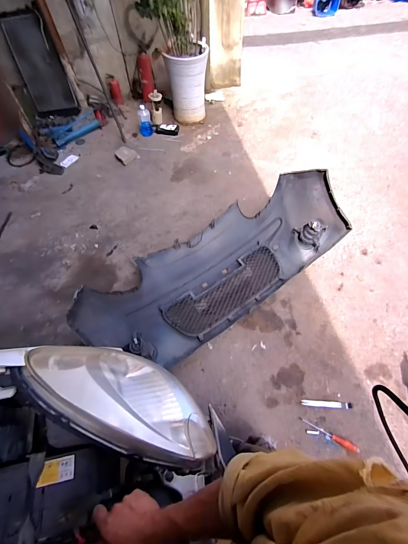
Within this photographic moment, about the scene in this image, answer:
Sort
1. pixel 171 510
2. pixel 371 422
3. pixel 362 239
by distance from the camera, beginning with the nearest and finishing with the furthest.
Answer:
pixel 171 510, pixel 371 422, pixel 362 239

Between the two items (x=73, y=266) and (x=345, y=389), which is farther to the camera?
(x=73, y=266)

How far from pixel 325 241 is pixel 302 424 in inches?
43.15

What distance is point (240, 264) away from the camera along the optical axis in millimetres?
1954

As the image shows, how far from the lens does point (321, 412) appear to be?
1414 mm

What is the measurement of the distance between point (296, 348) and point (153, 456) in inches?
46.93

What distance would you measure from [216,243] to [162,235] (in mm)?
492

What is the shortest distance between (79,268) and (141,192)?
0.860 meters

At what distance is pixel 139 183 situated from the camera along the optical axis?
2.608 m

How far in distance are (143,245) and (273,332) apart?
1125mm

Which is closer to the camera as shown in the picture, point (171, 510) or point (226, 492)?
point (226, 492)

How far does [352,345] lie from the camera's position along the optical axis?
1.591 m

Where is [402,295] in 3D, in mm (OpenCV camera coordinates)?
(1253, 142, 1797)

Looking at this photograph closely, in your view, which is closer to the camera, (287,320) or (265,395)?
(265,395)

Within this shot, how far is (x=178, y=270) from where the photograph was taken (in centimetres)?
182.4

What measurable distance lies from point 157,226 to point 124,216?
0.321m

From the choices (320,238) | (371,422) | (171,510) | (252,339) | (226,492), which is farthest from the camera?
(320,238)

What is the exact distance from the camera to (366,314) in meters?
1.692

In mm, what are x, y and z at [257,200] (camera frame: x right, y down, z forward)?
(440, -593, 2372)

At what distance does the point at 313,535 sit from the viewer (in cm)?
22.3

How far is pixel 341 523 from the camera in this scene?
0.678ft

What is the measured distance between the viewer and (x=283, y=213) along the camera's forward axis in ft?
6.641

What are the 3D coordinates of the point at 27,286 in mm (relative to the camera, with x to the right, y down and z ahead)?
(-1235, 96, 2071)
